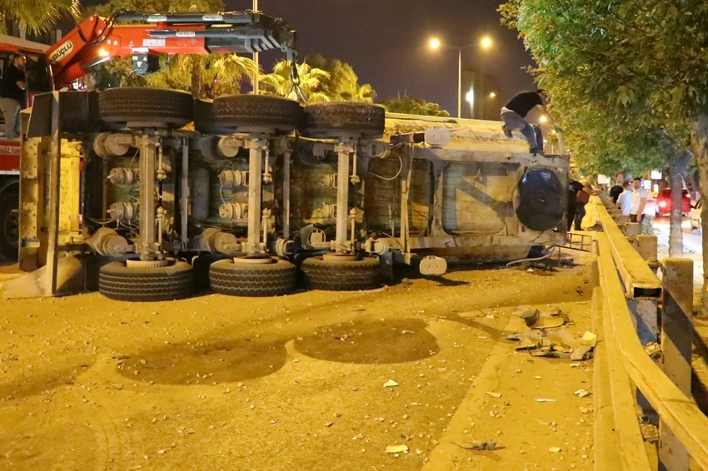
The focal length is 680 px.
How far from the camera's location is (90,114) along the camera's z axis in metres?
8.94

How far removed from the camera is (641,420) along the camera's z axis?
3.71 metres

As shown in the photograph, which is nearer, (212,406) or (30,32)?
(212,406)

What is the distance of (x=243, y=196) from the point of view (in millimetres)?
9402

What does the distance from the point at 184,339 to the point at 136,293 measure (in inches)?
71.0

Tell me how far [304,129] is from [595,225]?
6.71m

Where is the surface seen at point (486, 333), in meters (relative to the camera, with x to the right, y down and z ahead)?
(1.44, 1.06, 7.33)

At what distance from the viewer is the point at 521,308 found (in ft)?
27.8

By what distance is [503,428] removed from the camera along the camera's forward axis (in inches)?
180

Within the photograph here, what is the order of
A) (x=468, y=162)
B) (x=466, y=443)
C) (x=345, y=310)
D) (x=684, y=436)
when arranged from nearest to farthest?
(x=684, y=436) < (x=466, y=443) < (x=345, y=310) < (x=468, y=162)

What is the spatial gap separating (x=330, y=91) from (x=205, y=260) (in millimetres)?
28759

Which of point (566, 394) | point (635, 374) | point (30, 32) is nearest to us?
point (635, 374)

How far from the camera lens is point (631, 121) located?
335 inches

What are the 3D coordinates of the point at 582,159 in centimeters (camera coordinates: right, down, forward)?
(576, -192, 1667)

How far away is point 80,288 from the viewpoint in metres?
9.35

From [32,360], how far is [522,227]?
7832 mm

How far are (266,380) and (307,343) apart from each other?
1.15 metres

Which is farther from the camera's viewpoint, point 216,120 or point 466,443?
point 216,120

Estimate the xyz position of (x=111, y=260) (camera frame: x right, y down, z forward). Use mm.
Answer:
(-3365, 333, 9598)

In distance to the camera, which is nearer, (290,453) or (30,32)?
(290,453)

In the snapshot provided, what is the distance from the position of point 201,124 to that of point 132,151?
97 centimetres

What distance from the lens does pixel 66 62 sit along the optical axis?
1205cm

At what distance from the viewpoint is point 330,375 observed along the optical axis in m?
5.91
